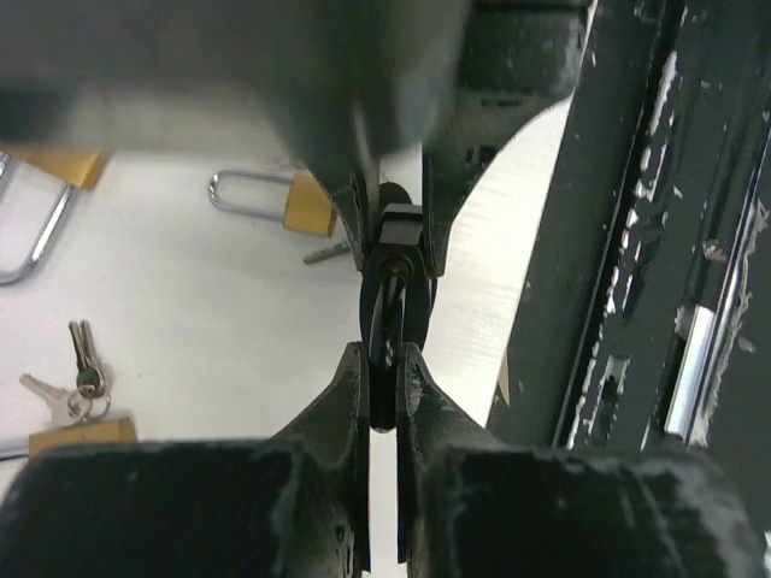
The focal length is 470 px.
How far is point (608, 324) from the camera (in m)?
0.25
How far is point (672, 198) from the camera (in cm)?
25.4
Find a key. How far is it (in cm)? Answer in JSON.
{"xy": [92, 382], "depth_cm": 25.4}
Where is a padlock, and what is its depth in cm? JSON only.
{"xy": [309, 210], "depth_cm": 24.7}
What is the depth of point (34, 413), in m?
0.26
